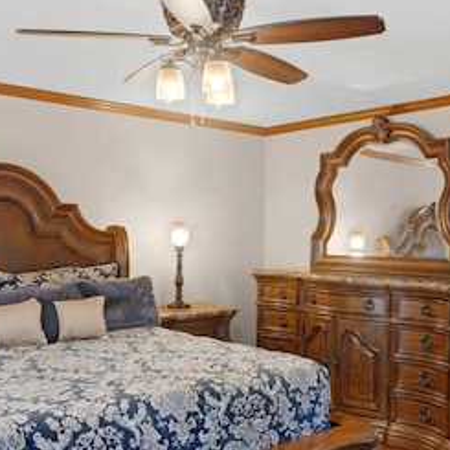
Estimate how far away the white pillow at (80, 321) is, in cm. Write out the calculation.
Edge pixels: (58, 321), (105, 316)
Actual size ≈ 27.5 cm
Apparent size = √((105 − 58)² + (321 − 316)²) = 47 px
Focal length ≈ 620 px
Distance from the camera = focal length × actual size / apparent size = 620 × 27.5 / 47 = 362.8 cm
